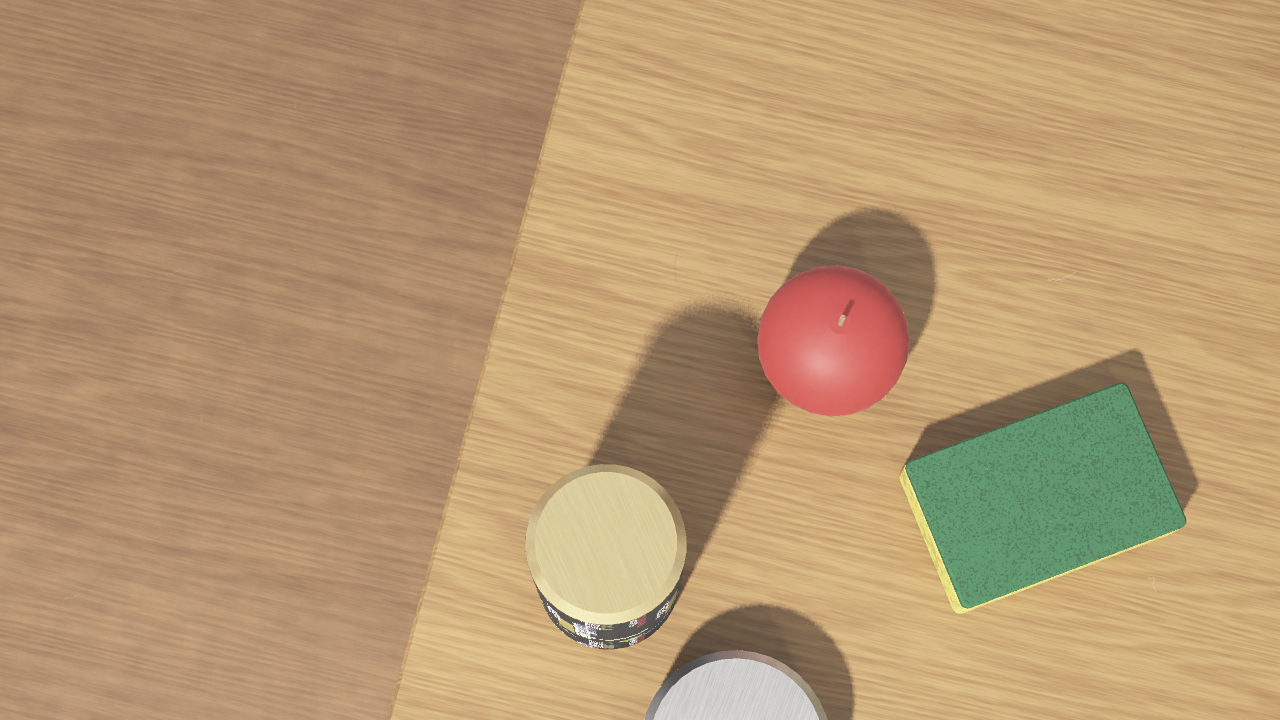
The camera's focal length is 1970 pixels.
Tell which is farther away: the spot at pixel (1035,86) or the can at (607,555).
Options: the can at (607,555) | the spot at pixel (1035,86)
the spot at pixel (1035,86)
Range to the sponge at (1041,497)?
Options: 90.1 centimeters | 143.0 centimeters
90.1 centimeters
From where this photo was taken, how far away is the spot at pixel (430,421)?
Options: 95.4 centimeters | 179.4 centimeters
179.4 centimeters
For the log: distance between the spot at pixel (673,630) and the sponge at (1041,497)?
Options: 32.4 centimeters | 58.2 centimeters | 18.0 centimeters
18.0 centimeters
What's the depth to the spot at pixel (753,185)?
Options: 96.5 centimeters | 66.4 centimeters
96.5 centimeters
What is the direct line distance between the spot at pixel (753,185) and the can at (607,555)?
Options: 76.8 centimeters | 43.2 centimeters | 24.3 centimeters | 136.3 centimeters
24.3 centimeters
What's the distance from my viewpoint to the spot at pixel (673,630)?
Options: 91.4 centimeters | 199.9 centimeters | 41.8 centimeters | 19.1 centimeters
91.4 centimeters
Which object lies further away from the lens, the spot at pixel (605,640) or the spot at pixel (363,266)?
Options: the spot at pixel (363,266) | the spot at pixel (605,640)
the spot at pixel (363,266)
